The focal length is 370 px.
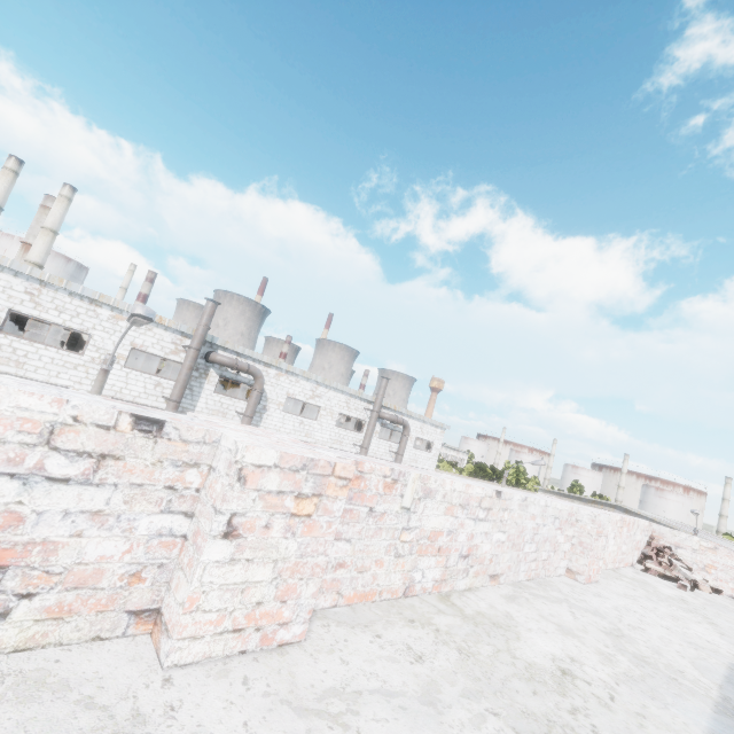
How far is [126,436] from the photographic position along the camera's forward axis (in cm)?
131

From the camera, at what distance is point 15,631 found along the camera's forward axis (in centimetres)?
116

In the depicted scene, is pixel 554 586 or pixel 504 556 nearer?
pixel 504 556

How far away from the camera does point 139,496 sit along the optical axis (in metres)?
1.35

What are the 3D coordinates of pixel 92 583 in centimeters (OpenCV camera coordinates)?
(-96, 75, 128)

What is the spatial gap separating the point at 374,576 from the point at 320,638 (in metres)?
0.55

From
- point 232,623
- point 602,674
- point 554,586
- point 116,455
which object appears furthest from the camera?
point 554,586

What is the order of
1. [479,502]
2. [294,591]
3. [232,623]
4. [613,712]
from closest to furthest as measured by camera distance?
1. [232,623]
2. [294,591]
3. [613,712]
4. [479,502]

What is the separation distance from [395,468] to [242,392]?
29.1 metres

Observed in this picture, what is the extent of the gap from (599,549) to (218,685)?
4710 mm

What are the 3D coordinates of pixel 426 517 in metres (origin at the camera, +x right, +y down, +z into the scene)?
(0.40, 1.02, 2.48)

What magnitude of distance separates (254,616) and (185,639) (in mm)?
260

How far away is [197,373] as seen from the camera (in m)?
20.0

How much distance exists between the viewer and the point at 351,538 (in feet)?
6.74

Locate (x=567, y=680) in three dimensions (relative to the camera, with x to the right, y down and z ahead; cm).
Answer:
(109, 171, 200)

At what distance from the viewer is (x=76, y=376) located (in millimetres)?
16578

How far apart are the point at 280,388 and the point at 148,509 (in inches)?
884

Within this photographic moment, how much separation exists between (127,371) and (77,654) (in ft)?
64.9

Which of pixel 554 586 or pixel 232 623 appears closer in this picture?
pixel 232 623

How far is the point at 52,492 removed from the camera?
1188mm

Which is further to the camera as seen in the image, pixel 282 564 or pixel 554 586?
pixel 554 586

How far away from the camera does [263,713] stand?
3.99 feet

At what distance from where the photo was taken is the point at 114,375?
17516mm
